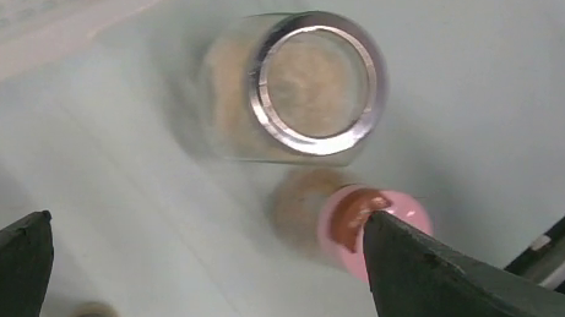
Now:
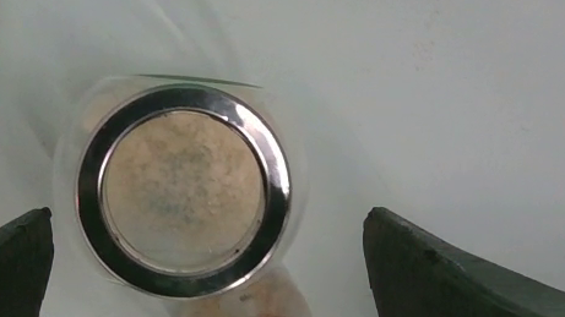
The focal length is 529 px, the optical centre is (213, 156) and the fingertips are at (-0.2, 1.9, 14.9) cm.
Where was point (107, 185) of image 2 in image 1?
[266, 73]
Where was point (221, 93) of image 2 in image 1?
[341, 17]
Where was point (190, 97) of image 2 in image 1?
[323, 18]
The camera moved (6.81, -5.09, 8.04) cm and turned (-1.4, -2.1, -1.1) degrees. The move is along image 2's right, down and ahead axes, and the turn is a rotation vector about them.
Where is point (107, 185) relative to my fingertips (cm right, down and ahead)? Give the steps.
Match in image 1: (266, 73)
Lens distortion: small
Without the rotation = (266, 73) rotated by (1.4, 2.1, 1.1) degrees = (288, 61)
Disparity in x = 288 - 107 = 181 px
Pixels from centre = 288 - 213 = 75 px
Depth = (focal length × move right - pixels from centre × move ahead) / disparity = (529 × 6.81 - 75 × 8.04) / 181 = (3602.49 - 603) / 181 = 2999.49 / 181 = 16.6 cm
Right of the camera = (x - centre x) × depth / focal length = (107 - 213) × 16.6 / 529 = -3.3 cm
Down from the camera = (y - centre y) × depth / focal length = (185 - 156) × 16.6 / 529 = 0.9 cm
Offset = (right, down, depth) - fingertips = (-3.3, 0.9, 16.6) - (-0.2, 1.9, 14.9) = (-3.1, -1.0, 1.7) cm
Is that point where the fingertips would close? no
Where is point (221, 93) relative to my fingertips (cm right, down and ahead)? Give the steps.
Match in image 1: (341, 17)
Lens distortion: small
Without the rotation = (341, 17) rotated by (1.4, 2.1, 1.1) degrees = (365, 4)
Disparity in x = 365 - 221 = 144 px
Pixels from centre = 365 - 213 = 152 px
Depth = (focal length × move right - pixels from centre × move ahead) / disparity = (529 × 6.81 - 152 × 8.04) / 144 = (3602.49 - 1222.08) / 144 = 2380.41 / 144 = 16.5 cm
Right of the camera = (x - centre x) × depth / focal length = (221 - 213) × 16.5 / 529 = 0.2 cm
Down from the camera = (y - centre y) × depth / focal length = (93 - 156) × 16.5 / 529 = -2.0 cm
Offset = (right, down, depth) - fingertips = (0.2, -2.0, 16.5) - (-0.2, 1.9, 14.9) = (0.4, -3.9, 1.6) cm
Is that point where the fingertips would close? no
